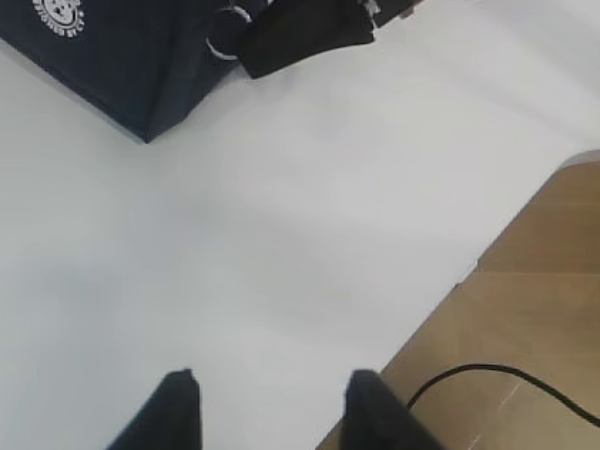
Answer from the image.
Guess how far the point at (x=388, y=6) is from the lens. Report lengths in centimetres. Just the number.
32
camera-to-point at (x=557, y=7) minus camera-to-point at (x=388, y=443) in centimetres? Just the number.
43
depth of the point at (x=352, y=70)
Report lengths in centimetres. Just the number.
47
